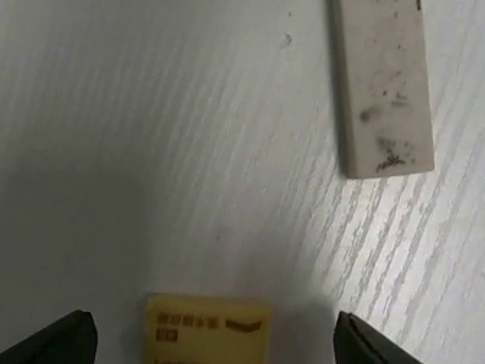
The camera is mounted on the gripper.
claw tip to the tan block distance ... 3mm
